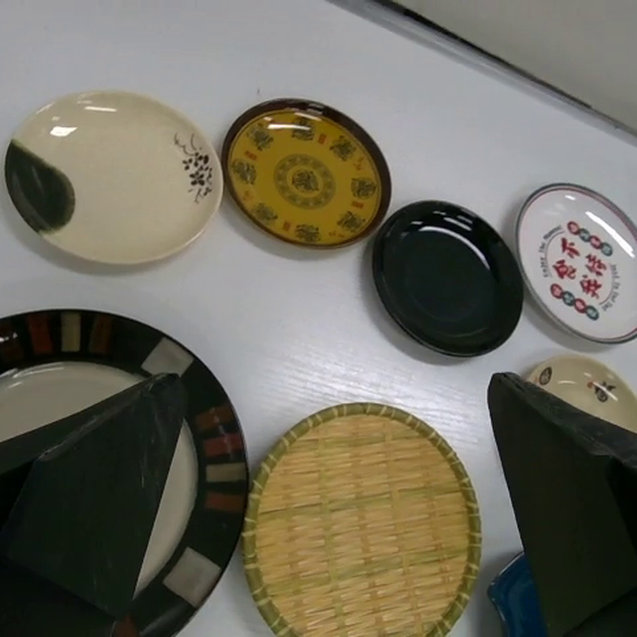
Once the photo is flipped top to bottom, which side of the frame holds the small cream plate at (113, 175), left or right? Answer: left
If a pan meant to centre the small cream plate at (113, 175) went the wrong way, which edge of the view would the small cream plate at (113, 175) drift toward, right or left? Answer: left
